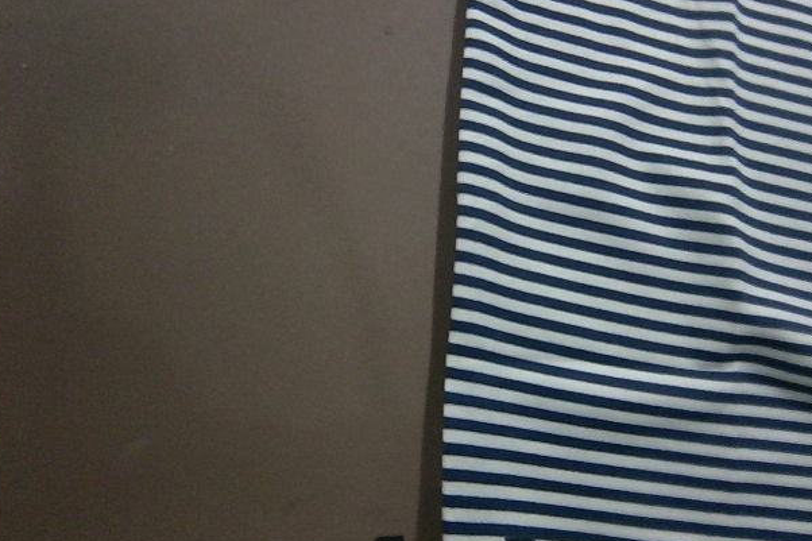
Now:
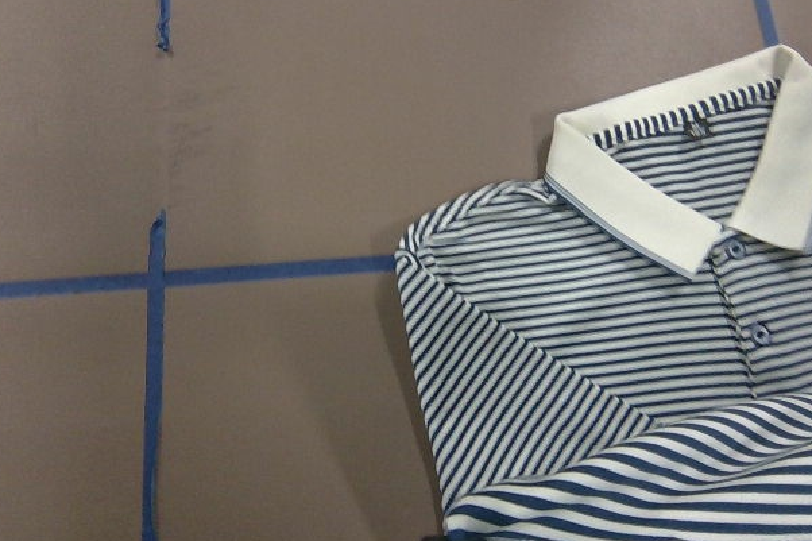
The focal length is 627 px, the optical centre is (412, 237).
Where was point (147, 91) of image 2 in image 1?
out of view
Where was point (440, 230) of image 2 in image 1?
out of view
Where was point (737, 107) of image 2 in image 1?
out of view
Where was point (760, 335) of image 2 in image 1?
out of view
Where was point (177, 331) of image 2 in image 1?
out of view
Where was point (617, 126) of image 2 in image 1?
out of view
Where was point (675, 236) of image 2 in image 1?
out of view
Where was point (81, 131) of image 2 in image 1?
out of view
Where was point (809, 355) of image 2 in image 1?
out of view
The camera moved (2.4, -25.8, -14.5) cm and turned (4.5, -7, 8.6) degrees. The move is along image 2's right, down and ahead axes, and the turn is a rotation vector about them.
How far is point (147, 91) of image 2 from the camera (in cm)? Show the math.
In image 1: out of view, so can't triangulate
Depth by eye: about 40.9 cm
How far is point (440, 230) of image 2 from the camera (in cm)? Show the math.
In image 1: out of view, so can't triangulate
Depth by eye: about 37.9 cm
